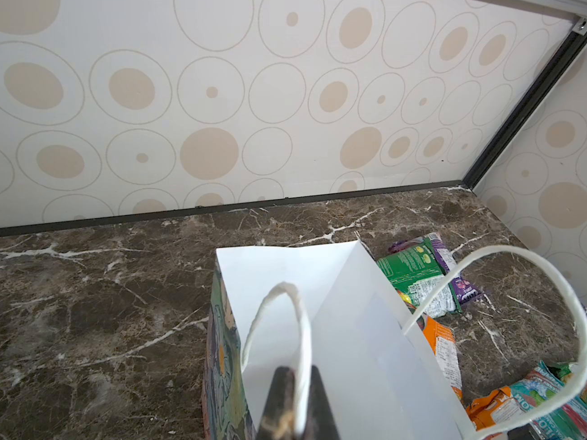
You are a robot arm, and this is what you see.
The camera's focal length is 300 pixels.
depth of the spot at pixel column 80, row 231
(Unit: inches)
Somewhere near 19.7 in.
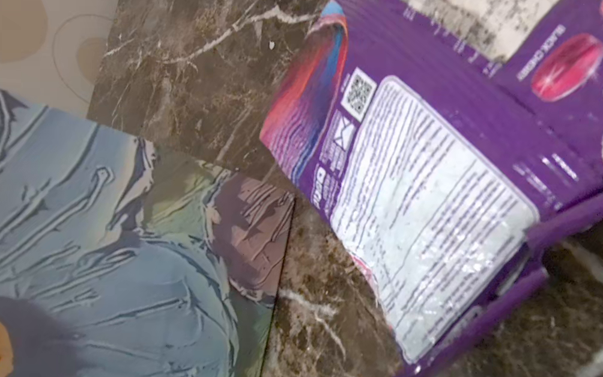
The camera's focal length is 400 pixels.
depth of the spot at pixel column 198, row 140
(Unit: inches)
Somewhere near 12.5 in.
